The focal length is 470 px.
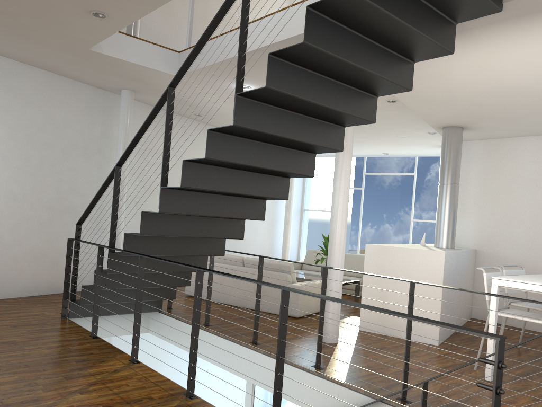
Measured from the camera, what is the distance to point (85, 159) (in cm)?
547

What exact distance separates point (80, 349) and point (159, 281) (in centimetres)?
101

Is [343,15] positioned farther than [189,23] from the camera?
No

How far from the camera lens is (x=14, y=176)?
4.77m

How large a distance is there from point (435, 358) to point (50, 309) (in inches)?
138

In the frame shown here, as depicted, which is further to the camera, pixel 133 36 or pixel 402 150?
pixel 402 150

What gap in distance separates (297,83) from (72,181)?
3747 millimetres

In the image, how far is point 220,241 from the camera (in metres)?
4.00

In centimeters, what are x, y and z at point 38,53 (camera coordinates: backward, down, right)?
(-444, -153, -220)

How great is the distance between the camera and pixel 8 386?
254cm

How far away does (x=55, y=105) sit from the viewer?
511 cm

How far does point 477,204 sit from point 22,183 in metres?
5.21

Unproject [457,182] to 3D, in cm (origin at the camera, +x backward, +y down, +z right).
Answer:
(-521, -37, 206)

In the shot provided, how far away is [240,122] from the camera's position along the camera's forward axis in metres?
2.54

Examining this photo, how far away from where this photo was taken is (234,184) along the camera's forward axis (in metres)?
3.15

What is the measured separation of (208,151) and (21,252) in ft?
10.5

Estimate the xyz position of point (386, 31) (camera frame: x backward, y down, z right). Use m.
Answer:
(-2.36, -0.93, 0.58)

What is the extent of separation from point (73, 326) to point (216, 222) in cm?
151

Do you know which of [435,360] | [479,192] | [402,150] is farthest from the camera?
[402,150]

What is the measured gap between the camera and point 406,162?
29.2 ft

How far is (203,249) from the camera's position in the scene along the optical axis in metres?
3.89

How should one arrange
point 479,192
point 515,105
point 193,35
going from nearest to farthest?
point 515,105, point 193,35, point 479,192

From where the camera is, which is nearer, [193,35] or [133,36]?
[133,36]
